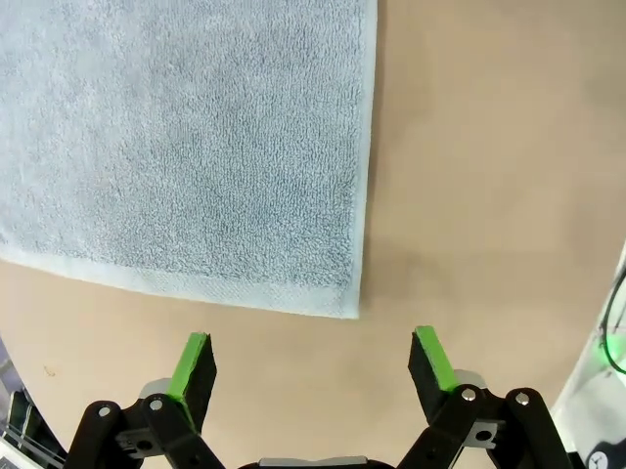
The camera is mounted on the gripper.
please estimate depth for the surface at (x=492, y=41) 13.6 centimeters.
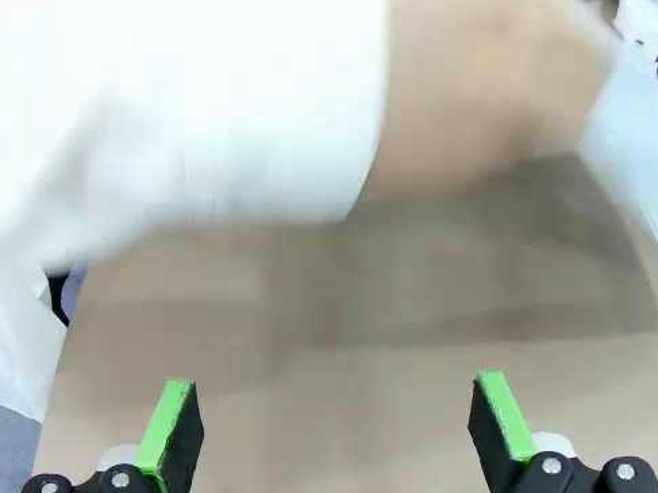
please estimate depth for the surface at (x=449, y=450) 33.3 centimeters.
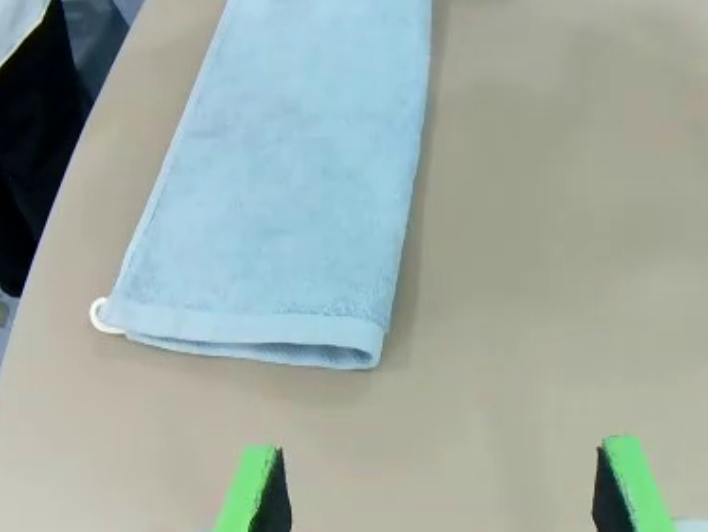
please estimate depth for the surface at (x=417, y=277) 40.9 centimeters.
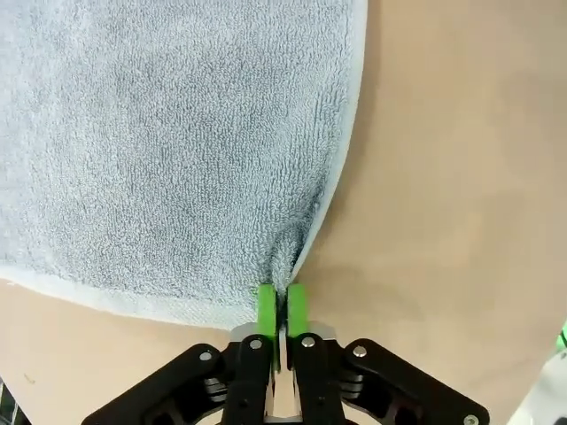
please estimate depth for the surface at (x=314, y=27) 12.4 centimeters.
